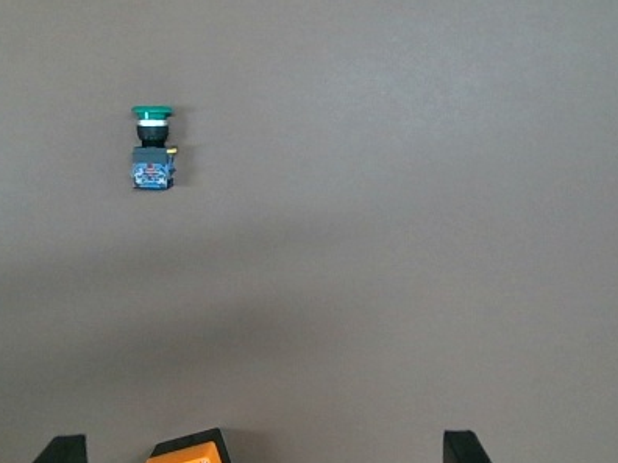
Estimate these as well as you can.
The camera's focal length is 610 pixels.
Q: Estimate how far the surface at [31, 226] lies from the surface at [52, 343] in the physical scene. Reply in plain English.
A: Around 12.4 cm.
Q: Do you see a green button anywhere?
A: Yep
